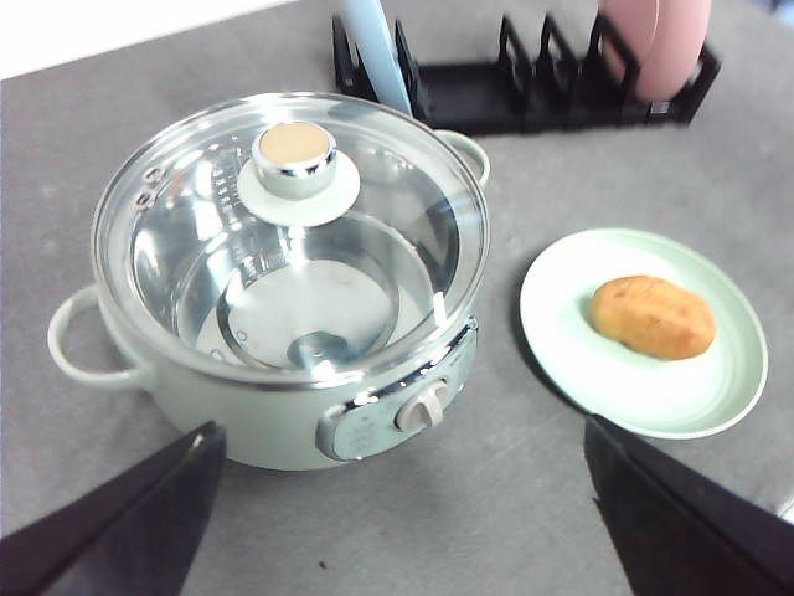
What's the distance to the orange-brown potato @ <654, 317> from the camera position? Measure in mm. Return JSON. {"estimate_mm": 439}
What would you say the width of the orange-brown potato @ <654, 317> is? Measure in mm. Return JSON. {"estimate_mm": 62}
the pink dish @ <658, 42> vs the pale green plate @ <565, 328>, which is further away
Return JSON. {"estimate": "pink dish"}
